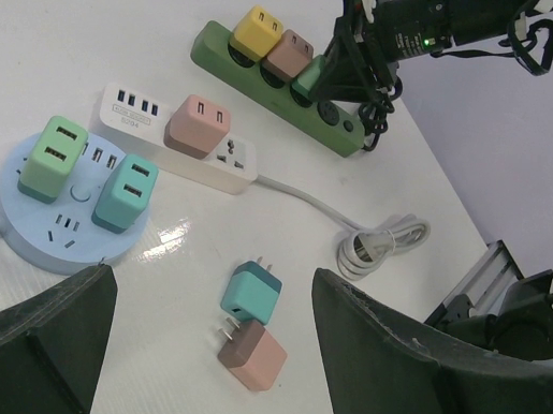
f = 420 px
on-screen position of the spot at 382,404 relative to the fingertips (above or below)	Below
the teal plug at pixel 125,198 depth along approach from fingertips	101 mm
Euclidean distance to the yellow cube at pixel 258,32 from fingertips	368 mm
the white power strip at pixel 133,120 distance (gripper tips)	239 mm
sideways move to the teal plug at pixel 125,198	Left by 61 mm
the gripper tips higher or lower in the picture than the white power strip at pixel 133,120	Lower
